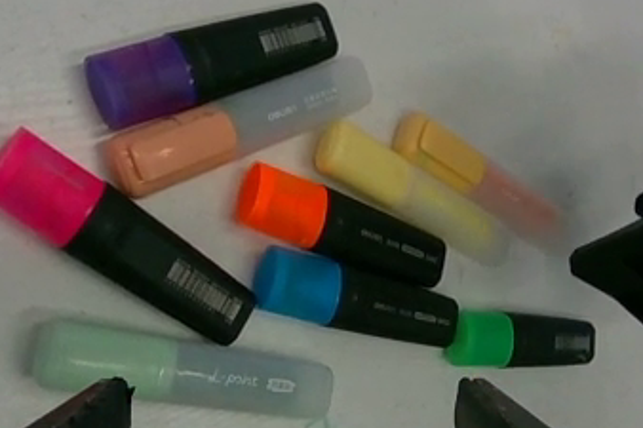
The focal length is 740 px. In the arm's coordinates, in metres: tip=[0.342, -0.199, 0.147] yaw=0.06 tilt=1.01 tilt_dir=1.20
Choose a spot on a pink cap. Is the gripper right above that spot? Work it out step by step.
Pink cap: at (29, 181)
Going straight down, the gripper lands at: (115, 348)
Error right in the picture ≈ -0.028 m
Error up in the picture ≈ 0.054 m
Picture right, in the arm's axes = (cos(yaw), sin(yaw)) = (cos(0.06), sin(0.06)) = (0.998, 0.060)
Picture up, in the arm's axes = (-sin(yaw), cos(yaw)) = (-0.060, 0.998)
Move = error right × picture right + error up × picture up = -0.028 × (0.998, 0.060) + 0.054 × (-0.060, 0.998) = (-0.031, 0.052) m
Goal = tip + move = (0.342, -0.199) + (-0.031, 0.052) = (0.311, -0.147) m
Length of the move = √((-0.031)² + 0.052²) = 0.061 m
Lined up (within 0.02 m)? 0.061 ≥ 0.02, so no
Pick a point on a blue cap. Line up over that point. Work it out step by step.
Blue cap: at (299, 286)
Going straight down, the gripper lands at: (115, 348)
Error right in the picture ≈ 0.073 m
Error up in the picture ≈ 0.022 m
Picture right, in the arm's axes = (cos(yaw), sin(yaw)) = (cos(0.06), sin(0.06)) = (0.998, 0.060)
Picture up, in the arm's axes = (-sin(yaw), cos(yaw)) = (-0.060, 0.998)
Move = error right × picture right + error up × picture up = 0.073 × (0.998, 0.060) + 0.022 × (-0.060, 0.998) = (0.072, 0.026) m
Goal = tip + move = (0.342, -0.199) + (0.072, 0.026) = (0.414, -0.173) m
Length of the move = √(0.072² + 0.026²) = 0.077 m
Lined up to begin with (within 0.02 m)? 0.077 ≥ 0.02, so no
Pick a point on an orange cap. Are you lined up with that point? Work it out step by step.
Orange cap: at (282, 202)
Going straight down, the gripper lands at: (115, 348)
Error right in the picture ≈ 0.065 m
Error up in the picture ≈ 0.054 m
Picture right, in the arm's axes = (cos(yaw), sin(yaw)) = (cos(0.06), sin(0.06)) = (0.998, 0.060)
Picture up, in the arm's axes = (-sin(yaw), cos(yaw)) = (-0.060, 0.998)
Move = error right × picture right + error up × picture up = 0.065 × (0.998, 0.060) + 0.054 × (-0.060, 0.998) = (0.062, 0.058) m
Goal = tip + move = (0.342, -0.199) + (0.062, 0.058) = (0.404, -0.141) m
Length of the move = √(0.062² + 0.058²) = 0.085 m
Lined up (within 0.02 m)? 0.085 ≥ 0.02, so no
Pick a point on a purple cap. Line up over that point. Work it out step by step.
Purple cap: at (137, 82)
Going straight down, the gripper lands at: (115, 348)
Error right in the picture ≈ 0.006 m
Error up in the picture ≈ 0.091 m
Picture right, in the arm's axes = (cos(yaw), sin(yaw)) = (cos(0.06), sin(0.06)) = (0.998, 0.060)
Picture up, in the arm's axes = (-sin(yaw), cos(yaw)) = (-0.060, 0.998)
Move = error right × picture right + error up × picture up = 0.006 × (0.998, 0.060) + 0.091 × (-0.060, 0.998) = (0.001, 0.091) m
Goal = tip + move = (0.342, -0.199) + (0.001, 0.091) = (0.343, -0.108) m
Length of the move = √(0.001² + 0.091²) = 0.091 m
Lined up to begin with (within 0.02 m)? 0.091 ≥ 0.02, so no
